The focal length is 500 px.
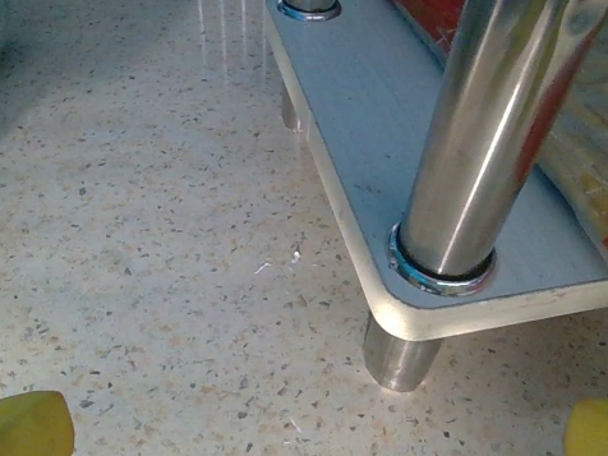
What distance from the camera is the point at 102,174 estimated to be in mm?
249

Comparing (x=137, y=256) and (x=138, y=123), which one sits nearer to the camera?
(x=137, y=256)

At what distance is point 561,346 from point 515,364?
2.3cm

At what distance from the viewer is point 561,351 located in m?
0.19

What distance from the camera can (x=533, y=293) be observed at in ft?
0.43

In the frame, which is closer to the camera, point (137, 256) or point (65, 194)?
point (137, 256)

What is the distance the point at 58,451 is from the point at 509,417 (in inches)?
5.77

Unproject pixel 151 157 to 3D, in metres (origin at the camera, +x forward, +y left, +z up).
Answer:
(0.260, 0.079, 0.036)

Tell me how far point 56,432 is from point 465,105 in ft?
0.33

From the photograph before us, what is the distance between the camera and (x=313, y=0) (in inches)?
9.21

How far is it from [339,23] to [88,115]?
0.491 ft

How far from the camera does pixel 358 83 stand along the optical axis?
0.20 metres

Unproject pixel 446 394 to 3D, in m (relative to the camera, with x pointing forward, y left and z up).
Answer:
(0.178, -0.052, -0.060)

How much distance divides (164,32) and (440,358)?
0.29 metres

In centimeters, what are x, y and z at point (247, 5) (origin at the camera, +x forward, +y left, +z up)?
(39.7, 4.5, 17.6)

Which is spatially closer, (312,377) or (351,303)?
(312,377)

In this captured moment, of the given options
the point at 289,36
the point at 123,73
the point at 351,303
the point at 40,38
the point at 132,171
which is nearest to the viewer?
the point at 351,303

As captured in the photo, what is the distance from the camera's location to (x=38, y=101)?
0.29 meters

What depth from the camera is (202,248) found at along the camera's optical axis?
219 millimetres

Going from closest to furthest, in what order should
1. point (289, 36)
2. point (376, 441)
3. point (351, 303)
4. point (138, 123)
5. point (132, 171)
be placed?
point (376, 441) < point (351, 303) < point (289, 36) < point (132, 171) < point (138, 123)

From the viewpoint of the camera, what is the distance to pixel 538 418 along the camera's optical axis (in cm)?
17.3

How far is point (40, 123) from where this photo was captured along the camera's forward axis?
0.902ft
